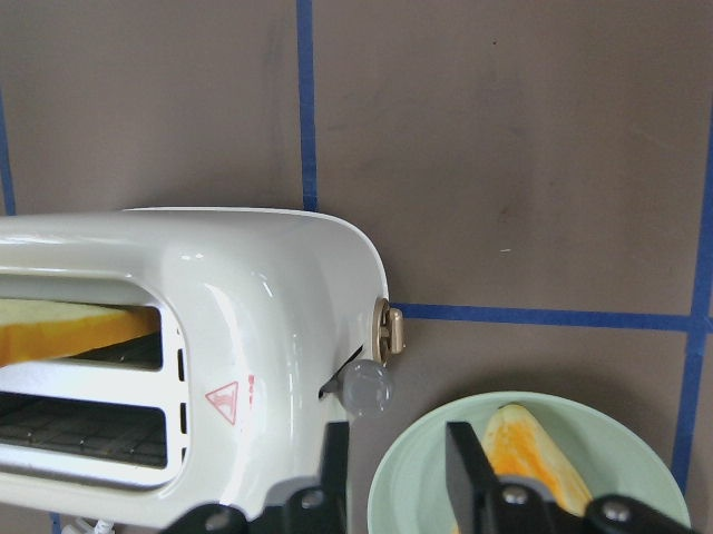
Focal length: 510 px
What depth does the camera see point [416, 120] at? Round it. approx. 32 centimeters
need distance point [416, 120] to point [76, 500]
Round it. approx. 26 centimeters
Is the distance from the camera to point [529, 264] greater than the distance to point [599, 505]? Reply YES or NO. YES
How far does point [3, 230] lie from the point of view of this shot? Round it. approx. 21 centimeters
